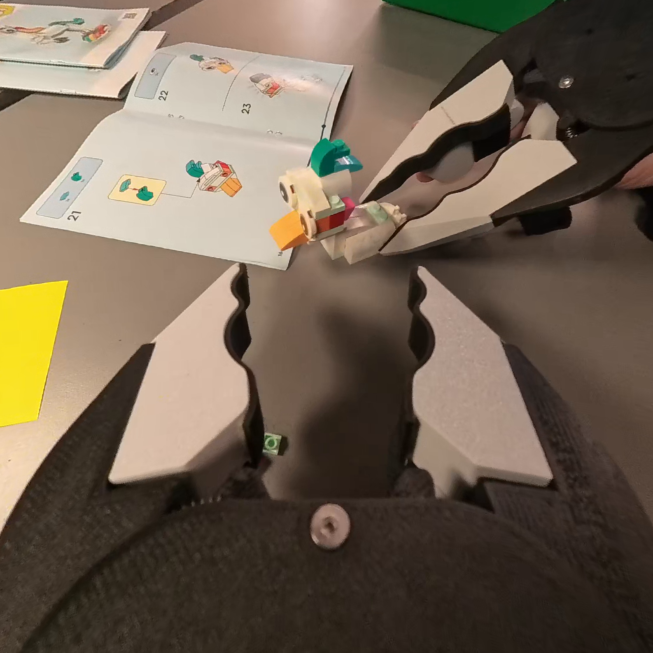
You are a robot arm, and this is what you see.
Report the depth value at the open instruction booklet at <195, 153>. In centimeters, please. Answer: 23 cm
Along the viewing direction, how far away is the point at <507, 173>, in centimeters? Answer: 15 cm
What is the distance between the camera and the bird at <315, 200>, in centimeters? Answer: 15 cm
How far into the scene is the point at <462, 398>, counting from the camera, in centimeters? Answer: 8 cm
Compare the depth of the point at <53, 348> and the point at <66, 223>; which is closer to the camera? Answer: The point at <53, 348>
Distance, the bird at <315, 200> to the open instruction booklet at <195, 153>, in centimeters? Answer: 14 cm
